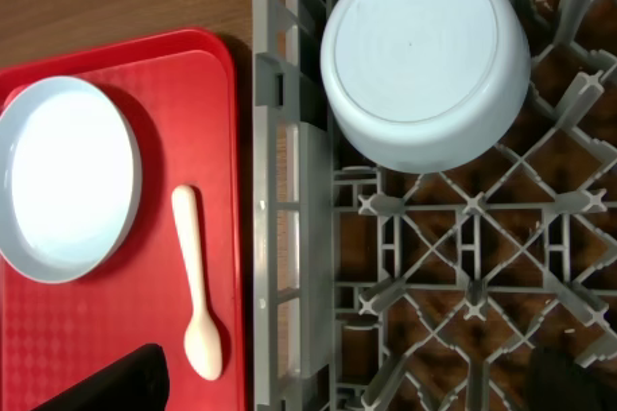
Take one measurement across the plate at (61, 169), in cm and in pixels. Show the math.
Physical size ≈ 18.4 cm
Edge pixels: (61, 77), (61, 282)
Apparent size = 282 - 77 = 205 px
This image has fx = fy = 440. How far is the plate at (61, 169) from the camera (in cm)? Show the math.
Depth = focal length * physical size / apparent size = 440 * 18.4 / 205 = 39.5 cm
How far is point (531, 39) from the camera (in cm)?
27.6
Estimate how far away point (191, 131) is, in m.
0.364
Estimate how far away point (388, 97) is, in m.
0.219
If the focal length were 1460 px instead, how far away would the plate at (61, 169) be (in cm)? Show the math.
Depth = focal length * physical size / apparent size = 1460 * 18.4 / 205 = 131.0 cm
